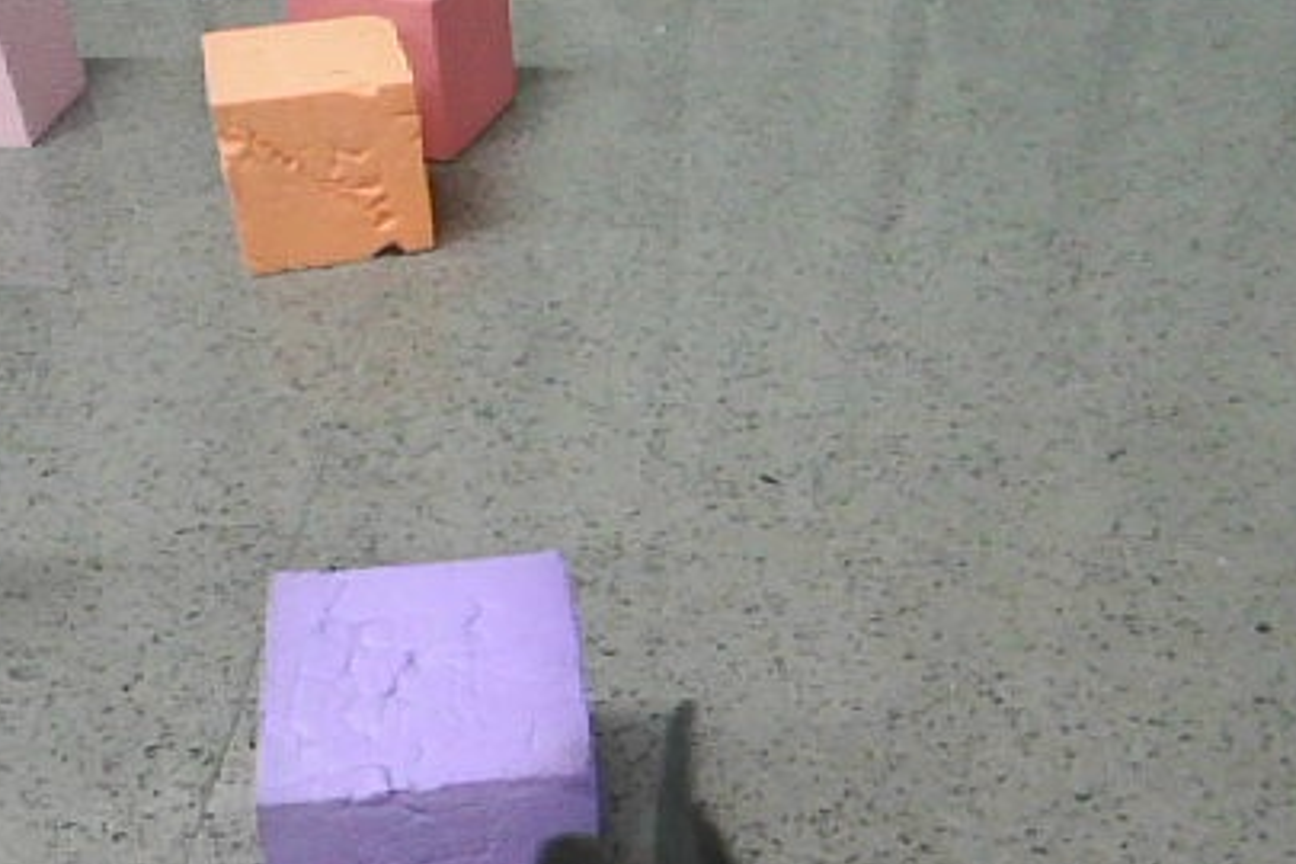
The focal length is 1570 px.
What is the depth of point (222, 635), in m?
0.385
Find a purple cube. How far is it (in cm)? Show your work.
Pixel: (427, 734)
Opposite edges: (256, 797), (593, 760)
Apparent size = √((593 - 256)² + (797 - 760)²) = 339 px
Real size ≈ 5.7 cm
Depth = focal length × real size / apparent size = 1570 × 5.7 / 339 = 26.4 cm
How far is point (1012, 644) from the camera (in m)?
0.371
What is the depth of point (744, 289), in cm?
50.2
